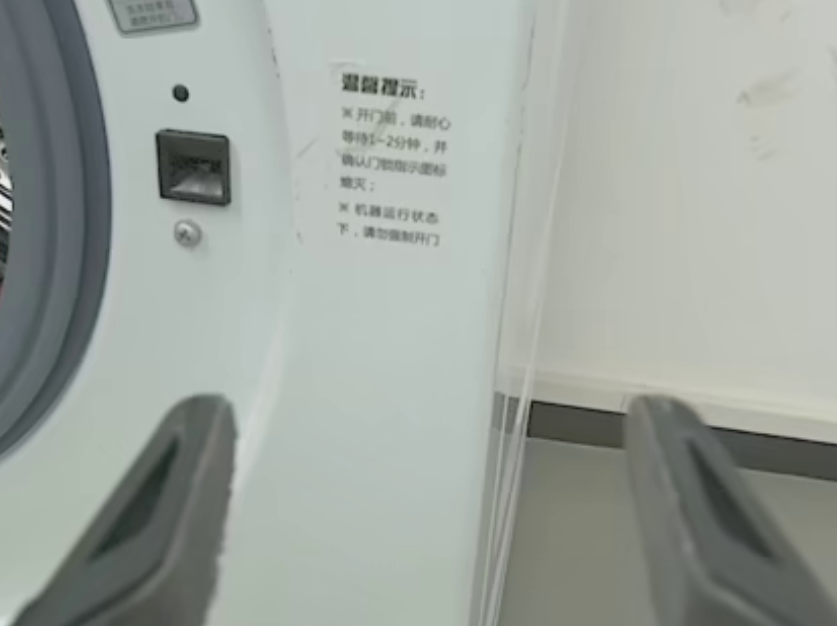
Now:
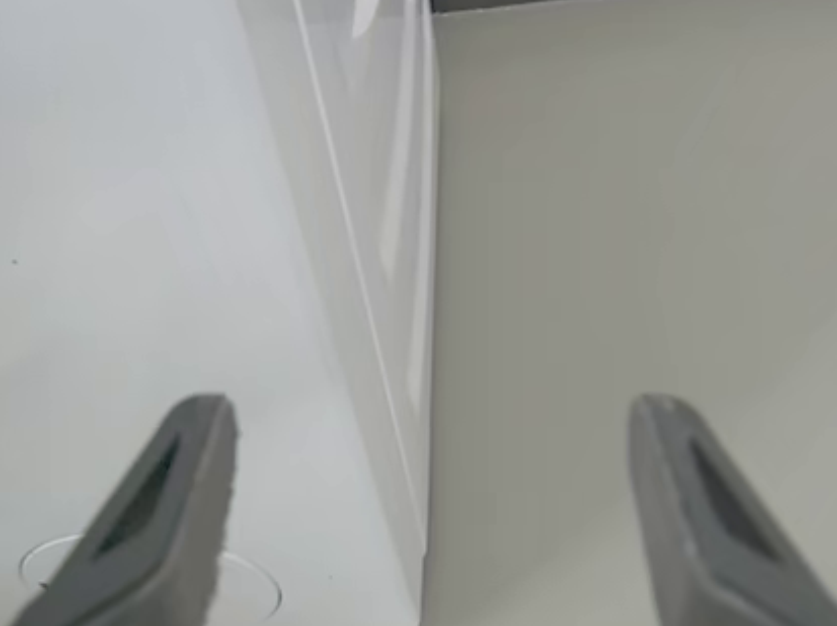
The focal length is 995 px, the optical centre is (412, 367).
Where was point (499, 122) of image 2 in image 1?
[565, 549]
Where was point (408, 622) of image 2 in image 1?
out of view
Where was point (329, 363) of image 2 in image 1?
out of view
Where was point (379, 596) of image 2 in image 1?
out of view
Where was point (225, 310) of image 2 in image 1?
out of view
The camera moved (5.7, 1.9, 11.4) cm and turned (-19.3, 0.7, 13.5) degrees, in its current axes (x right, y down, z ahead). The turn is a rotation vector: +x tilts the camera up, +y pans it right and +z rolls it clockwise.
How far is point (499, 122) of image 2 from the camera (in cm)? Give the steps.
Match in image 1: (565, 549)
Lens distortion: small
Corrected for the turn = (565, 549) rotated by (19.3, -0.7, -13.5) degrees = (551, 174)
Shift in x = 551 - 499 = 52 px
Pixels from centre = 551 - 412 = 139 px
Depth = (focal length × move right - pixels from centre × move ahead) / shift = (995 × 5.7 - 139 × 11.4) / 52 = (5671.5 - 1584.6) / 52 = 4086.9 / 52 = 78.6 cm
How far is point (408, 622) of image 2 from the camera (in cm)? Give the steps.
Match in image 1: out of view, so can't triangulate
Estimated depth ≈ 47.1 cm
